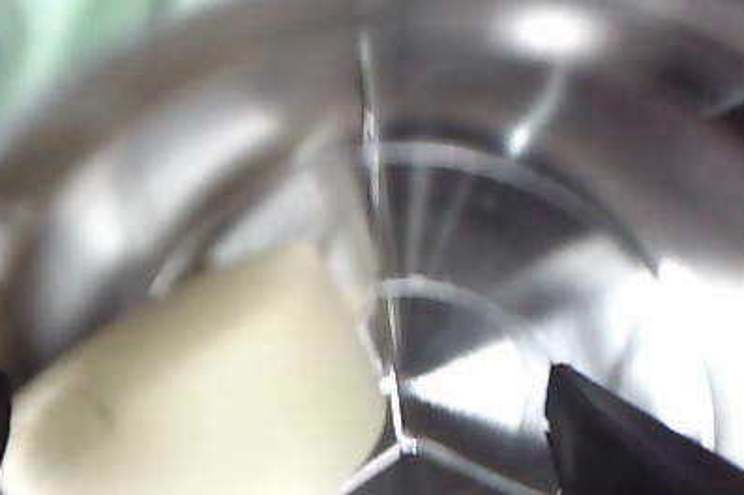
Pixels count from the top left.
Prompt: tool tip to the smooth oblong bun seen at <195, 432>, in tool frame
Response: Left: 0.5 inches, then down: 0.1 inches, then back: 0.3 inches.

